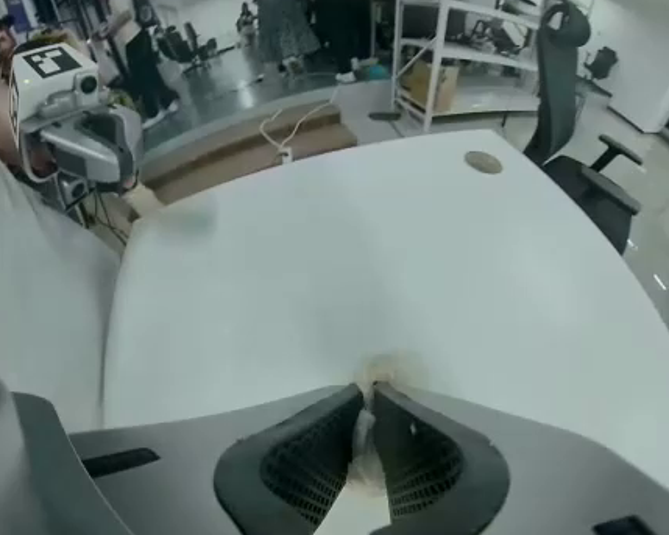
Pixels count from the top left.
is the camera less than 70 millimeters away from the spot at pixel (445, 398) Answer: No
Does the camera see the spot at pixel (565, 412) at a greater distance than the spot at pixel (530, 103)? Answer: No
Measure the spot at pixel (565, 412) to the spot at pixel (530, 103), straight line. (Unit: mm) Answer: Roughly 3282 millimeters
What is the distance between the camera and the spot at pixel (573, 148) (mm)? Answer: Roughly 1672 millimeters
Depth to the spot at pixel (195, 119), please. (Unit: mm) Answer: Roughly 2047 millimeters
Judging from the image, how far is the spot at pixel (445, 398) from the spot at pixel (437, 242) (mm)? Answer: Roughly 143 millimeters
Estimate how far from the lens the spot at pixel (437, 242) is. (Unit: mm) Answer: Roughly 218 millimeters
